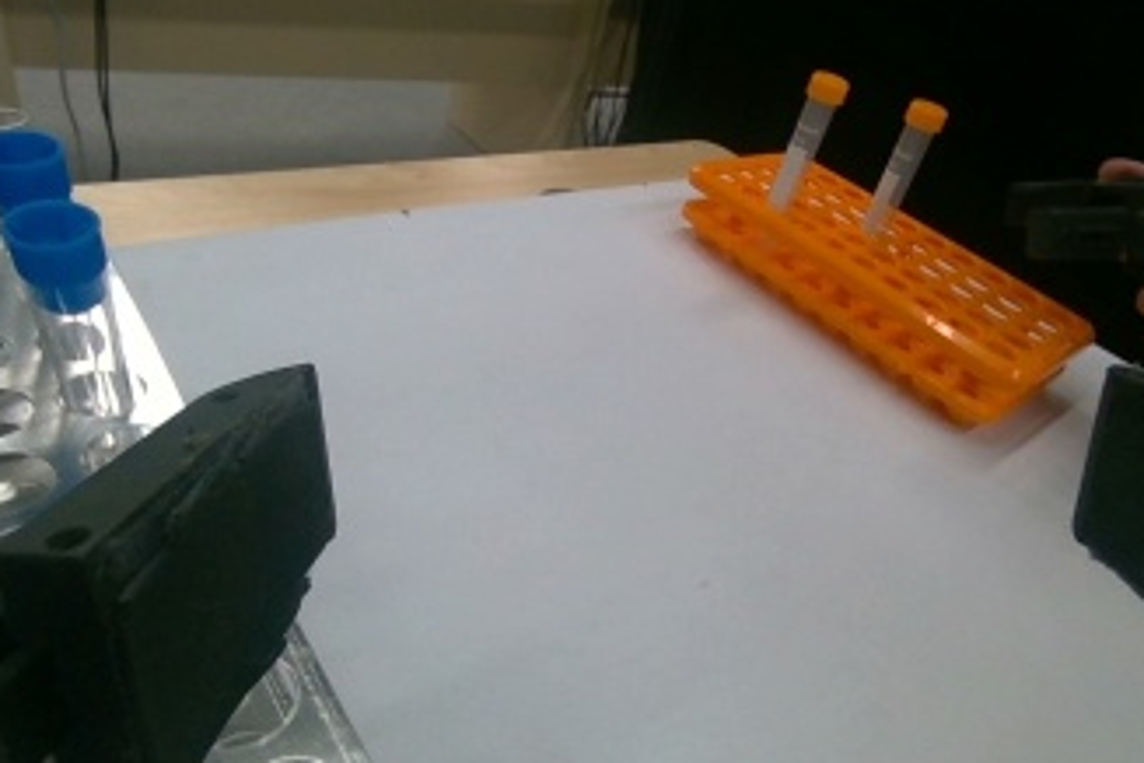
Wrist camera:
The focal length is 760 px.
How far into the scene is the orange-capped tube near 827,85, counting from the camera?
a) 144 cm b) 78 cm c) 42 cm
Answer: c
need distance the blue cap near 47,229 to the orange-capped tube near 827,85
a) 38 cm b) 66 cm
Answer: a
From end to end, how long is the blue cap near 47,229?
a) 12 cm b) 2 cm c) 7 cm d) 4 cm
Answer: b
